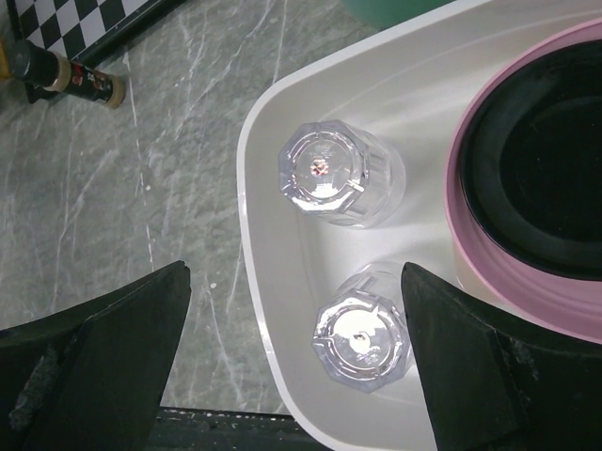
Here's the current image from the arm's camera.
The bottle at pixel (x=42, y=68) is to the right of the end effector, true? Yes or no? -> No
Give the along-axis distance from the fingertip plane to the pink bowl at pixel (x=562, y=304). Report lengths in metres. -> ~0.033 m
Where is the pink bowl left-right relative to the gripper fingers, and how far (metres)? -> Right by 0.172 m
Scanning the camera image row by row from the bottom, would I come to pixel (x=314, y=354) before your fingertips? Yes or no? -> Yes
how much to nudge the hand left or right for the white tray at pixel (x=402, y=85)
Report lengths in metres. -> Right by 0.076 m
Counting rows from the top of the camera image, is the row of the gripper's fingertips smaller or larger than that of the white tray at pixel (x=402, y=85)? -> Larger
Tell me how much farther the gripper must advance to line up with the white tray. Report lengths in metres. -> ~0.186 m
